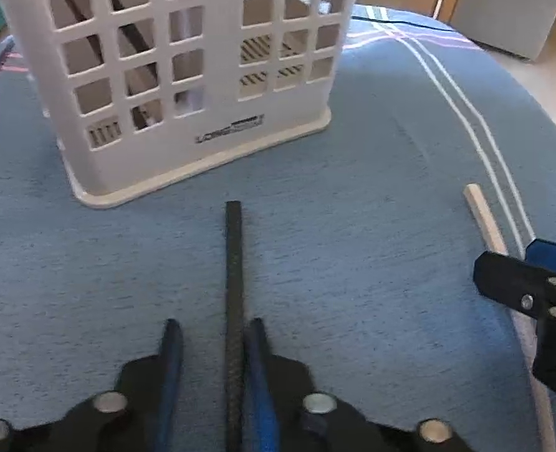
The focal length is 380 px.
What depth would a depth sensor at the camera report for the spot at <461, 187>?
Answer: about 0.177 meters
What depth would a depth sensor at the camera report for the spot at <306, 419>?
Answer: about 0.074 meters
What depth would a depth sensor at the camera report for the spot at <524, 146>?
Answer: about 0.199 meters
